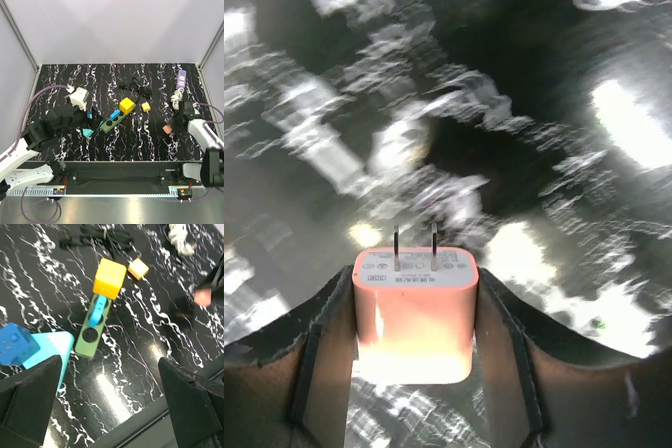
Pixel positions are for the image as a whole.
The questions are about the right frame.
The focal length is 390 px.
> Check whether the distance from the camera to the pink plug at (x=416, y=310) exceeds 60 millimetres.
yes
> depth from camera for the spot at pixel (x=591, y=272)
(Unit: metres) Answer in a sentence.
From the viewpoint of this photo, the spot at pixel (x=591, y=272) is 0.169 metres away.
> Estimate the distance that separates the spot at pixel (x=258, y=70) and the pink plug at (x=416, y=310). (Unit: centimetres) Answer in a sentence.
The straight-line distance between the spot at pixel (x=258, y=70) and the pink plug at (x=416, y=310) is 12.0 centimetres.
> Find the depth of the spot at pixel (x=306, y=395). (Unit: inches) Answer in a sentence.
The distance from the camera to the spot at pixel (x=306, y=395) is 2.9 inches.
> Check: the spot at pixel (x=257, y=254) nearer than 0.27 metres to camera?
yes
